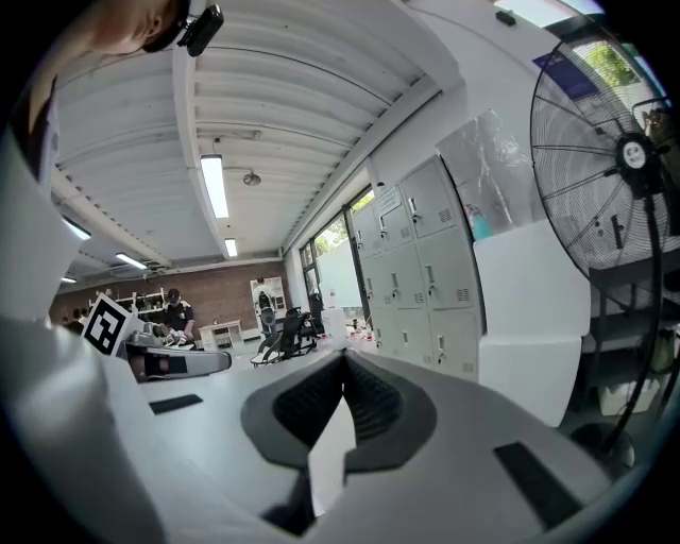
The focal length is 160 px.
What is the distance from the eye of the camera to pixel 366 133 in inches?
60.45

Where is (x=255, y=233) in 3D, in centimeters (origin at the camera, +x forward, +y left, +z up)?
(364.2, 220.3, 100.0)

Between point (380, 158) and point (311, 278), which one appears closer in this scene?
point (380, 158)

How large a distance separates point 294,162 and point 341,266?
1.971m

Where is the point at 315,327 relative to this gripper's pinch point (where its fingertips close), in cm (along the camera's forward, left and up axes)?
(280.6, 54.0, -97.4)

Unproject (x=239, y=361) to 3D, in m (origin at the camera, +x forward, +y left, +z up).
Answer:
(2.843, 2.249, -1.906)

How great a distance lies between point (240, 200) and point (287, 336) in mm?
2354

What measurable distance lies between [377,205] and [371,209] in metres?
0.081

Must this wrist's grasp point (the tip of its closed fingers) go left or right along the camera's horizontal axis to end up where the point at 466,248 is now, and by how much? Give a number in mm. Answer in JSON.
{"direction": "right", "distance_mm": 647}

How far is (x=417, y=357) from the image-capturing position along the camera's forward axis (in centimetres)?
104.4

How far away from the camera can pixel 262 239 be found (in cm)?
415.7

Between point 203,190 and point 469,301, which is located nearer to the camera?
point 469,301

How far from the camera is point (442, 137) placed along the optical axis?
3.268 feet

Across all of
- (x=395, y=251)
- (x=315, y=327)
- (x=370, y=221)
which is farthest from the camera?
(x=315, y=327)

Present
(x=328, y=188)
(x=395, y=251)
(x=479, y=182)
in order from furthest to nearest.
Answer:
(x=328, y=188) → (x=395, y=251) → (x=479, y=182)

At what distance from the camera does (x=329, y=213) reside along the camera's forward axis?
2931 mm

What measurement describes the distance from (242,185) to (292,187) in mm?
772

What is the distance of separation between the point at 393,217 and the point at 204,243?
4463mm

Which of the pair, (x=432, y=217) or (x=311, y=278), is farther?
(x=311, y=278)

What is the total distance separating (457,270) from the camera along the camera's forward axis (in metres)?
0.769

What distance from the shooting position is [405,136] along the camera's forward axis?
1.281 meters

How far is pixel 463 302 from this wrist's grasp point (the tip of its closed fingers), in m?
0.928

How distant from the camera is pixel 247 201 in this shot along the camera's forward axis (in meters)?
2.338

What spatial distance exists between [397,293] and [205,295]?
5.446 m

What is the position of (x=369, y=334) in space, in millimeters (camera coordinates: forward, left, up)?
(2169, -354, -858)

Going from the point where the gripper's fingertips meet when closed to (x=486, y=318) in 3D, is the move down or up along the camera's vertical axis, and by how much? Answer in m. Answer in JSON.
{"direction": "down", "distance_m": 0.189}

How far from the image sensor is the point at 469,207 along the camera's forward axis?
686 millimetres
